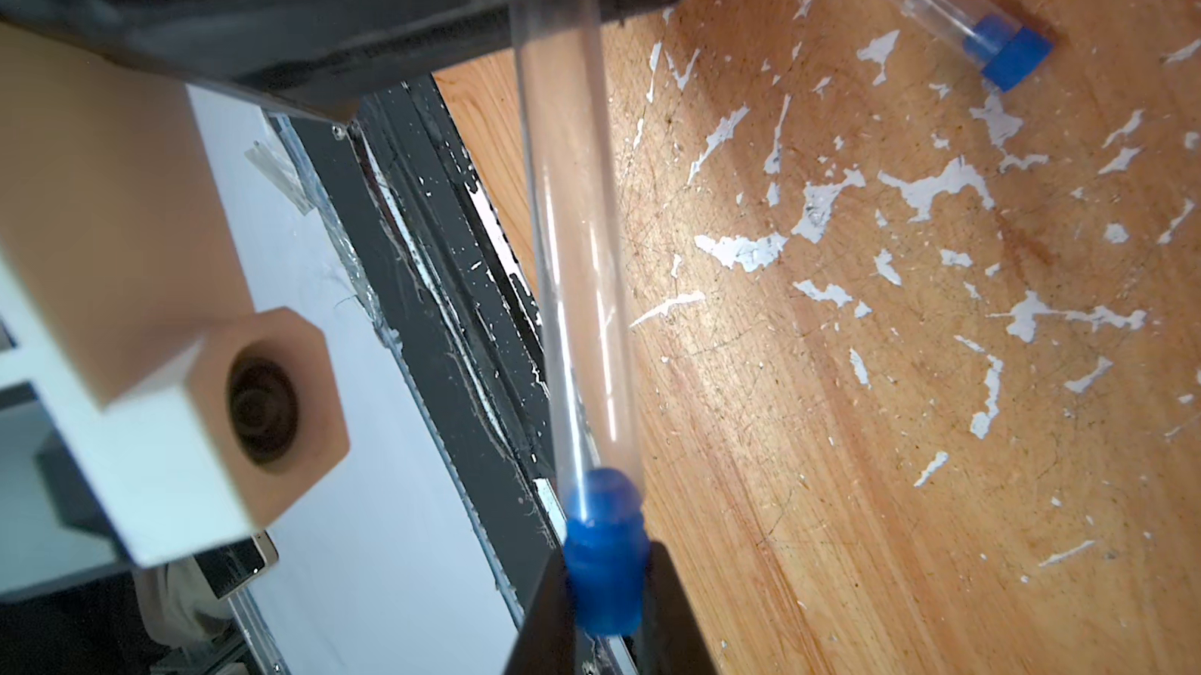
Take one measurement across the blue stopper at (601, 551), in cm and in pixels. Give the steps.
Real span ≈ 1.4 cm
Edges: (562, 548), (647, 556)
Span in pixels = sqrt((647 - 562)^2 + (556 - 548)^2) = 85 px
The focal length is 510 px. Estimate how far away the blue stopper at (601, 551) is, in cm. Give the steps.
Distance from the camera = focal length * real span / span in pixels = 510 * 1.4 / 85 = 8.4 cm
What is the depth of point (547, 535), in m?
0.316
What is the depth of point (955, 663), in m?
0.222
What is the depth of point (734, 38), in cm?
20.3
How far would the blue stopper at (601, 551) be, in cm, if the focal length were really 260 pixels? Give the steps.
Distance from the camera = focal length * real span / span in pixels = 260 * 1.4 / 85 = 4.3 cm
